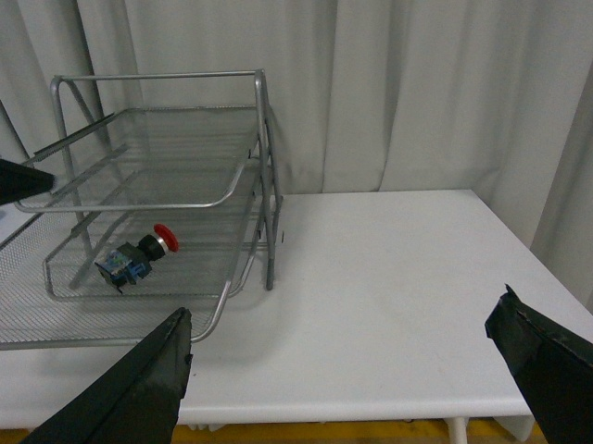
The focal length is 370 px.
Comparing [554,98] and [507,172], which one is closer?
[554,98]

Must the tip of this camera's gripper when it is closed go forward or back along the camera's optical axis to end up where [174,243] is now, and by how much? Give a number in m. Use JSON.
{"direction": "forward", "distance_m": 0.301}

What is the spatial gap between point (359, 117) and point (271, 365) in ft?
1.47

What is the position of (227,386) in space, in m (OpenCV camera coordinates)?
(-0.071, 0.165, 0.378)

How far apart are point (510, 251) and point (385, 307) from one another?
0.25 m

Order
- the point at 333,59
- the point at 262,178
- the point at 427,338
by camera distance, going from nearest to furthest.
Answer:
the point at 427,338 → the point at 262,178 → the point at 333,59

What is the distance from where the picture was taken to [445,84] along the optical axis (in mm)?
612

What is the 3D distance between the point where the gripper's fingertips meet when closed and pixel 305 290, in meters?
0.41

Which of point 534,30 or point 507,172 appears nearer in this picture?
point 534,30

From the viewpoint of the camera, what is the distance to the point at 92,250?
54.9cm

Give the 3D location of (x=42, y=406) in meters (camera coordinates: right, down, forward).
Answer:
(-0.256, 0.181, 0.367)

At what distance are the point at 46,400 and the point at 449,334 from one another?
44.1 centimetres

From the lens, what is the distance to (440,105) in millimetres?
634

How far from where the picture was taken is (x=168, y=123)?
0.65 meters

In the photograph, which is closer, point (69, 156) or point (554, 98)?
point (69, 156)

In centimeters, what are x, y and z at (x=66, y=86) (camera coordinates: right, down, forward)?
(-37.6, -22.8, 59.5)

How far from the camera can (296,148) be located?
0.69 metres

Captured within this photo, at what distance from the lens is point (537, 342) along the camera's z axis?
3.24 inches

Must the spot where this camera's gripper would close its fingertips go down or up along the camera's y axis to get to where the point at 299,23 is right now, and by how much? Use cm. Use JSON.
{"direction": "up", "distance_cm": 33.8}

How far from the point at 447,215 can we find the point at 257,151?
364 mm

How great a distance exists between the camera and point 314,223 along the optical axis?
25.38 inches

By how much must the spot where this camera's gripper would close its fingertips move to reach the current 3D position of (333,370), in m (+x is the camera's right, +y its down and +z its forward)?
(0.031, 0.131, 0.291)

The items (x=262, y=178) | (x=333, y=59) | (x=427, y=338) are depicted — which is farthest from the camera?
(x=333, y=59)

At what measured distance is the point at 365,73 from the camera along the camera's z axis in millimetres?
606

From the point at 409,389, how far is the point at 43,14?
0.71 metres

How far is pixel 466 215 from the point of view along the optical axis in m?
0.66

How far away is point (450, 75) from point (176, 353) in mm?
651
